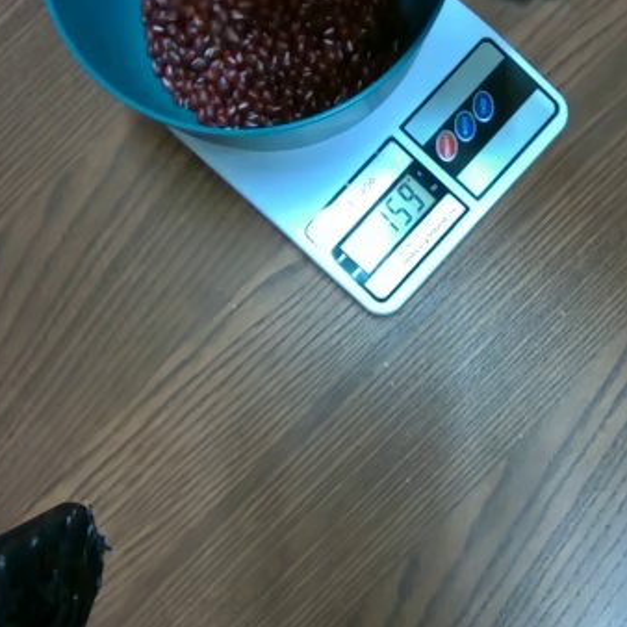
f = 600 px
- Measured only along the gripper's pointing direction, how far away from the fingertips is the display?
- Approx. 23.8 cm.
